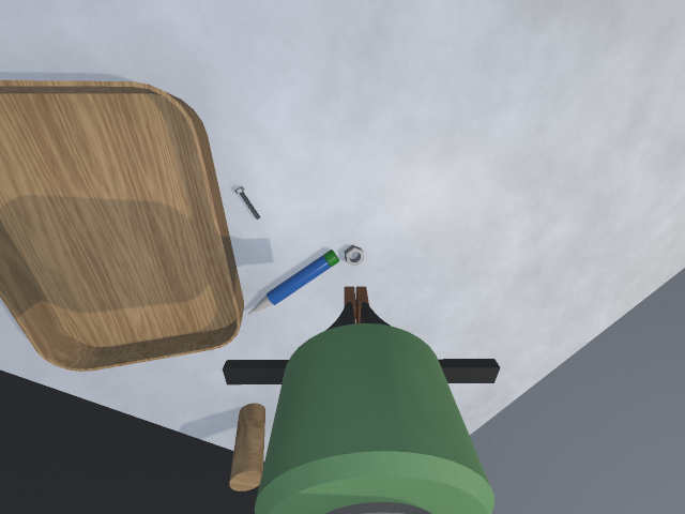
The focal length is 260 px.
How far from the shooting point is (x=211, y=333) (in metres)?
0.24

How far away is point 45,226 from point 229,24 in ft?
0.60

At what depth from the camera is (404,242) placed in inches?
9.98

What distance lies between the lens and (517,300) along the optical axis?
1.058 feet

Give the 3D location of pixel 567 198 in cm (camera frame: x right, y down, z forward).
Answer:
(23.9, -6.2, 27.8)

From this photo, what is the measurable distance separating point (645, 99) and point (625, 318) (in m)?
0.40

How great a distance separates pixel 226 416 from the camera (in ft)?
0.95

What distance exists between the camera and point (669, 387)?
0.38 metres

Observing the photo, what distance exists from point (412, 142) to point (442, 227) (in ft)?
0.28

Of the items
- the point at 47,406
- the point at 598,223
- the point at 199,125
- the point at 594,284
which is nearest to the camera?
the point at 199,125

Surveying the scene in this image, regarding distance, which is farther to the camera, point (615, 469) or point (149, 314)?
point (615, 469)

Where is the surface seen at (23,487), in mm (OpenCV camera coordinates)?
(-1313, 948, 1076)

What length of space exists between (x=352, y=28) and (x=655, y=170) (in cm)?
36.4

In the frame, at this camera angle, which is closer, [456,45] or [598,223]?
[456,45]

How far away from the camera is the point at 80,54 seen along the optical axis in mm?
154

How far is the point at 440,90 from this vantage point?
0.21 m

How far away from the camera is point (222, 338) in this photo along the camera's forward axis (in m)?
0.23
